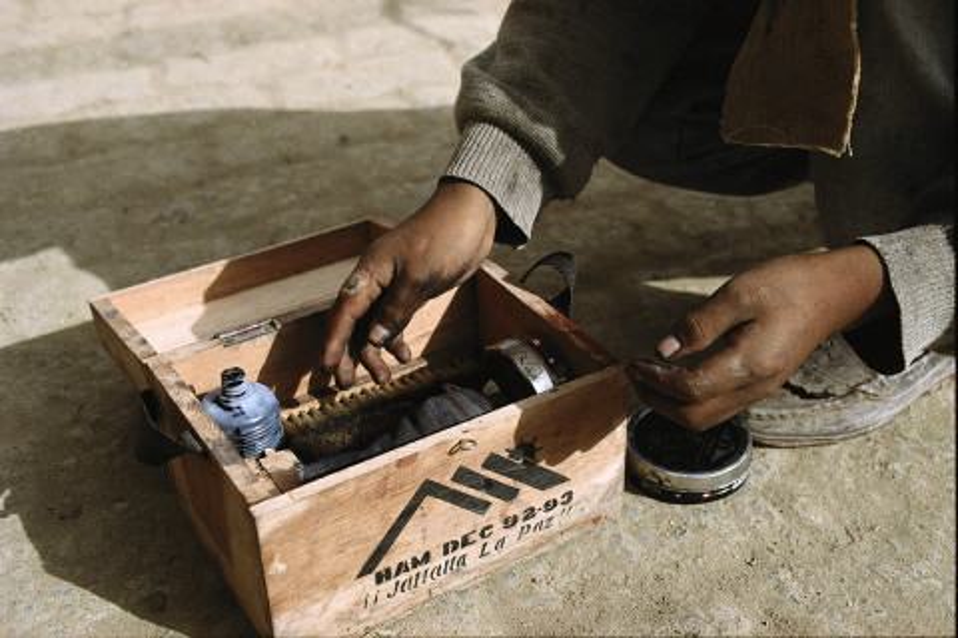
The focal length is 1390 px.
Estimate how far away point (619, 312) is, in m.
1.211
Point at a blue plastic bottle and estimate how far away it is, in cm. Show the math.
Location: (246, 413)
Edge pixels: (220, 375), (270, 447)
Apparent size = sqrt((270 - 220)^2 + (447 - 375)^2) = 88 px
Real size: about 5.7 cm
Depth = focal length * real size / apparent size = 1390 * 5.7 / 88 = 90.0 cm
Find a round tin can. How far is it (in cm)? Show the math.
Location: (687, 457)
Edge pixels: (629, 451), (749, 465)
Apparent size = sqrt((749 - 629)^2 + (465 - 451)^2) = 121 px
Real size: about 8.7 cm
Depth = focal length * real size / apparent size = 1390 * 8.7 / 121 = 99.9 cm
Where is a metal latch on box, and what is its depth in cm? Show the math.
Location: (248, 331)
Edge pixels: (214, 337), (278, 323)
Apparent size = sqrt((278 - 214)^2 + (337 - 323)^2) = 66 px
Real size: about 4.6 cm
Depth = focal length * real size / apparent size = 1390 * 4.6 / 66 = 96.9 cm
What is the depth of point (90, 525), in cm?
97.1
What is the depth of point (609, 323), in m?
1.193
